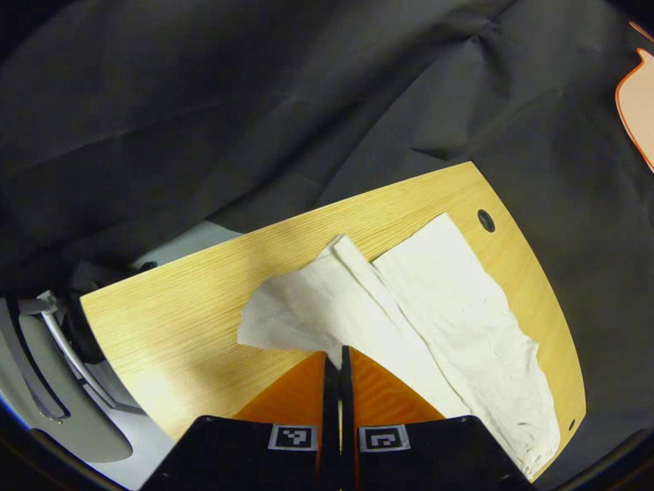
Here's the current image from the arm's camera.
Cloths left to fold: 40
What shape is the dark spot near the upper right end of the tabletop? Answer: A small oval.
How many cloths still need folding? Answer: 40 cloths.
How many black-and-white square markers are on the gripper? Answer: There are two markers.
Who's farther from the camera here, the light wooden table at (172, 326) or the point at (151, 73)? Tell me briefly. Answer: The point at (151, 73), it's more distant.
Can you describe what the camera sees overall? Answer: A gripper with black and orange fingers reaches over a light wood surface where pale cloth is spread out. Dark, creased fabric fills much of the background, and part of a grey object shows at the lower left.
